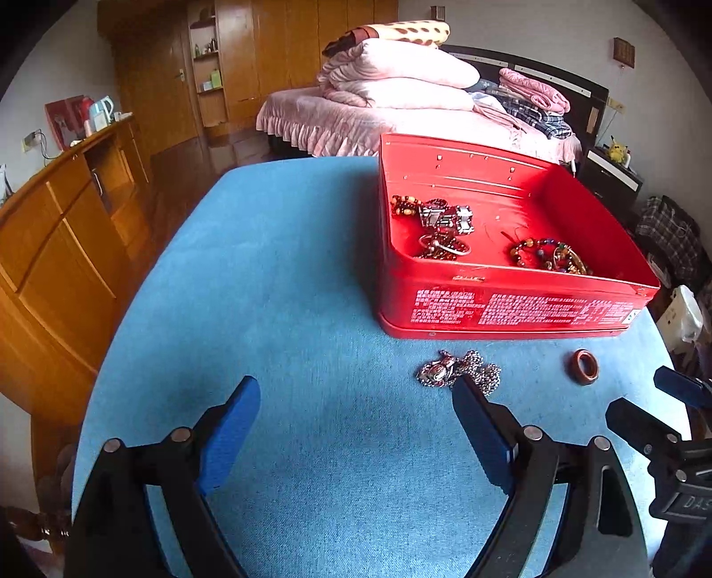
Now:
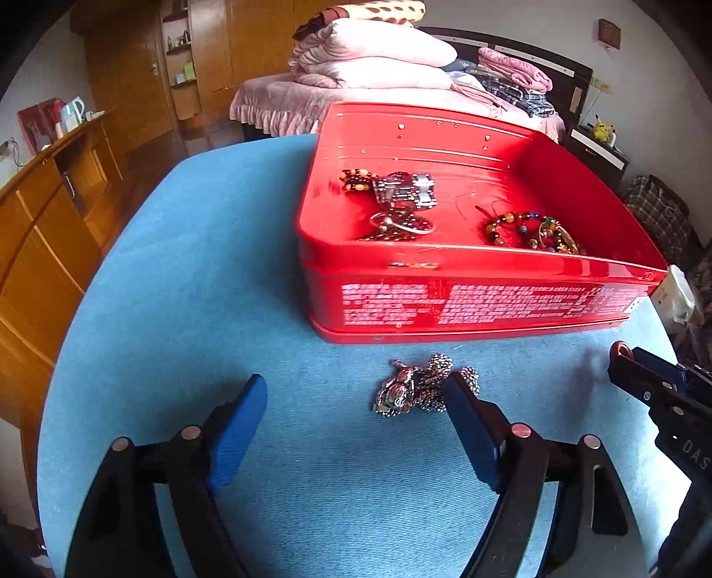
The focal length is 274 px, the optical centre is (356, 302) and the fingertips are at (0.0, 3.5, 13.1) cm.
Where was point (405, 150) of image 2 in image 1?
[440, 178]
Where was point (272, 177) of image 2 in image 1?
[325, 195]
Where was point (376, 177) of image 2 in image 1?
[421, 204]
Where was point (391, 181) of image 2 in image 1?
[433, 207]
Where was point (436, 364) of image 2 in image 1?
[470, 358]
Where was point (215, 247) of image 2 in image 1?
[281, 255]
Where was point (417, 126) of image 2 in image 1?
[452, 158]
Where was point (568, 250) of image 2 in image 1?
[577, 270]
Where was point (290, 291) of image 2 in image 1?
[359, 295]
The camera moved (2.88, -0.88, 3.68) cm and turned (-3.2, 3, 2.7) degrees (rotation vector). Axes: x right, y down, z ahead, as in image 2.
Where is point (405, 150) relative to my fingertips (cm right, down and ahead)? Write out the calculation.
In image 1: (440, 178)
Lens distortion: too large to triangulate
Estimated depth ~ 26.3 cm
Right of the camera ~ 5.4 cm
Down from the camera ~ -16.8 cm
From the fingertips = (right, down, depth) - fingertips = (5.4, -16.8, 26.3) - (0.0, 3.5, 13.1) = (5.4, -20.3, 13.2) cm
Is that point where the fingertips would close? no
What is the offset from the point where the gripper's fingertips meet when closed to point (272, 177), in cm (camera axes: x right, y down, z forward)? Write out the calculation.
In image 1: (325, 195)
Lens distortion: too large to triangulate
Estimated depth ~ 24.8 cm
Right of the camera ~ -8.5 cm
Down from the camera ~ -12.8 cm
From the fingertips = (right, down, depth) - fingertips = (-8.5, -12.8, 24.8) - (0.0, 3.5, 13.1) = (-8.5, -16.3, 11.7) cm
Is that point where the fingertips would close? no
